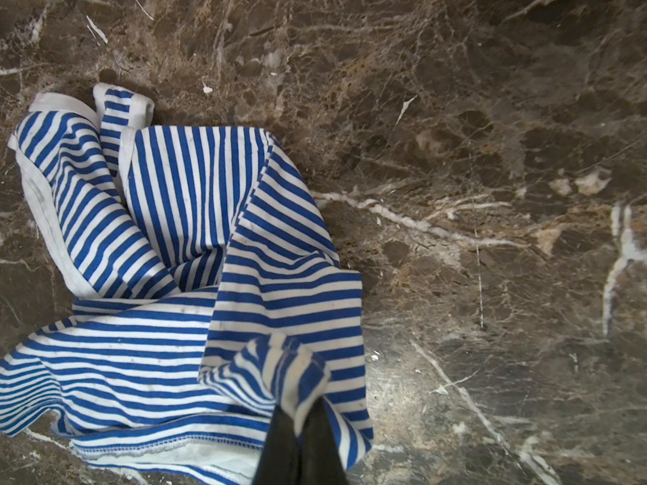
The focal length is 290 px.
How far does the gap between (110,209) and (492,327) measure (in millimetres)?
261

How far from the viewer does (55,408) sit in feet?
0.71

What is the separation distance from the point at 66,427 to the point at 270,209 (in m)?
0.21

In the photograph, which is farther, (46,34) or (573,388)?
(46,34)

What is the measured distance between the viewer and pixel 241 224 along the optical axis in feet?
0.54

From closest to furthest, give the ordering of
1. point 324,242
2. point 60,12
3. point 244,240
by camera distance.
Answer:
1. point 244,240
2. point 324,242
3. point 60,12

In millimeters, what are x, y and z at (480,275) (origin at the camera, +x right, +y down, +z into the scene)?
(96, 19, 189)

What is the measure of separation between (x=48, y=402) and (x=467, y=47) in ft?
1.23

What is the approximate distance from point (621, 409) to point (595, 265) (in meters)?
0.08

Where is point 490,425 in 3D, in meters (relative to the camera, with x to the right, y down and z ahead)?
(0.107, 0.111, 0.199)

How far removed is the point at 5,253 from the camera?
0.24m

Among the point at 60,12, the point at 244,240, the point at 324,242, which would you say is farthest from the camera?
the point at 60,12

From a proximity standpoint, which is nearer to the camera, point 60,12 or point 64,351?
point 64,351

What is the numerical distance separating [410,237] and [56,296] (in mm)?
302

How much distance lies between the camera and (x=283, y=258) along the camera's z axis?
0.574 ft

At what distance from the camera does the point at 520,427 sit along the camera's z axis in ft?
0.65

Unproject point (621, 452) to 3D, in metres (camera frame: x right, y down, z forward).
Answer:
(0.178, 0.118, 0.190)

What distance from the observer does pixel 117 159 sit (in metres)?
0.19

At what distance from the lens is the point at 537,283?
0.609 feet

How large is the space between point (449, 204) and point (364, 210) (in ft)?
0.17

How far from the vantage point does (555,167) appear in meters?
0.18

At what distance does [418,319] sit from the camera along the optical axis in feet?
0.65
